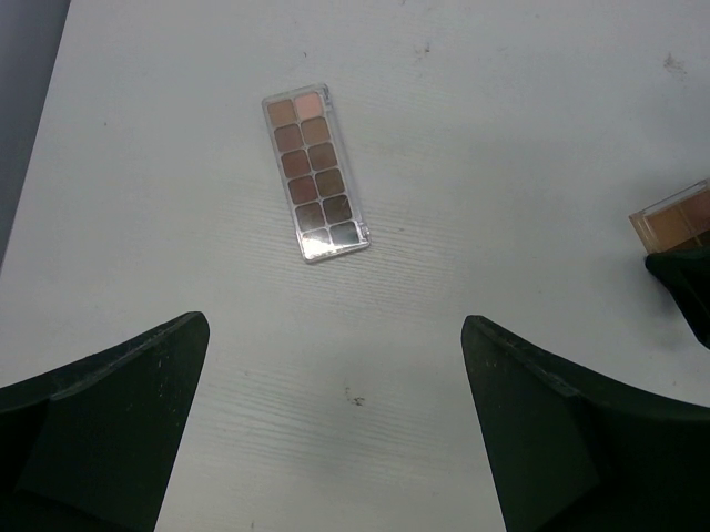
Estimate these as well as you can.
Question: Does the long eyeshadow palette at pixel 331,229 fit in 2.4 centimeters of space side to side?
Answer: No.

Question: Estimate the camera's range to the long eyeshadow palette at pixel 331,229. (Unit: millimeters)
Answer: Roughly 320 millimeters.

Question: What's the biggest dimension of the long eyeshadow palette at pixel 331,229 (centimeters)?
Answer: Roughly 13 centimeters.

